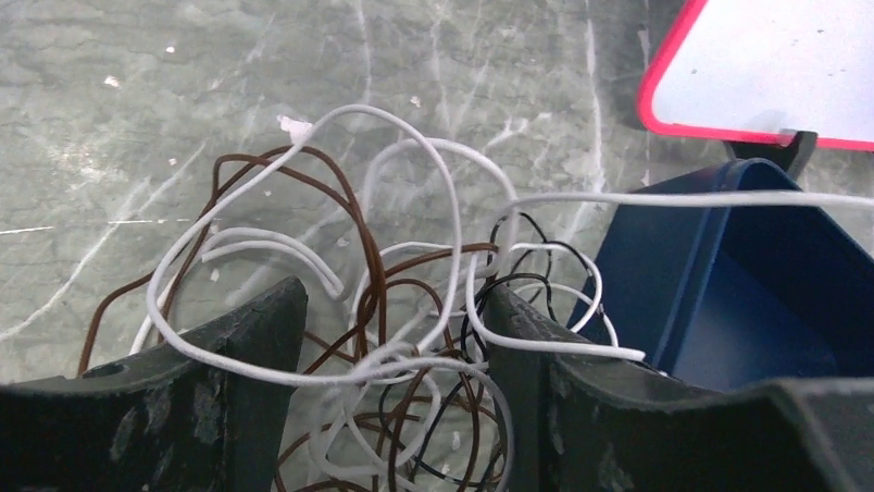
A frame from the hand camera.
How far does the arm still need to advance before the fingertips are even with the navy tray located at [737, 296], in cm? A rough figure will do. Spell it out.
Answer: five centimetres
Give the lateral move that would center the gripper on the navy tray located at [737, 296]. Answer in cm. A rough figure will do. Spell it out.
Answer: right: eighteen centimetres
